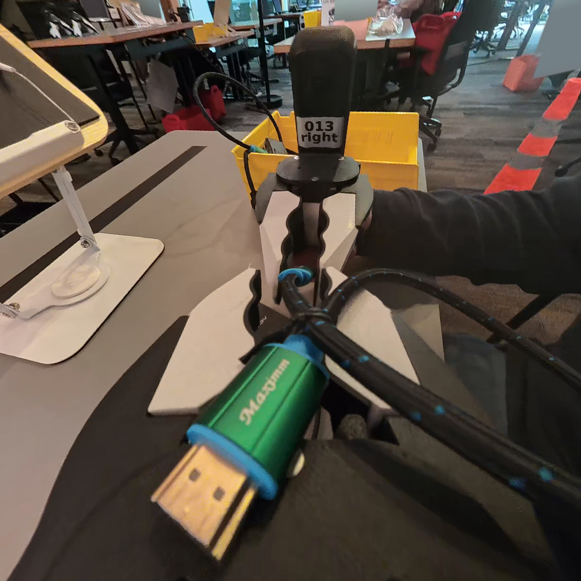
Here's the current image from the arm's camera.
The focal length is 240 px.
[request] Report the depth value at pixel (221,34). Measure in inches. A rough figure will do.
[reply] around 110 inches
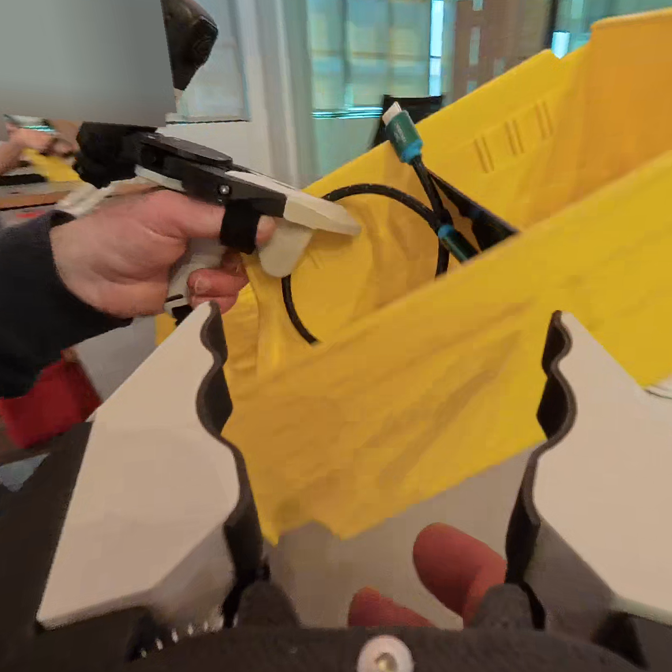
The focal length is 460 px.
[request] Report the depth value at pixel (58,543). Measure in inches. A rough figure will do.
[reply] around 3 inches
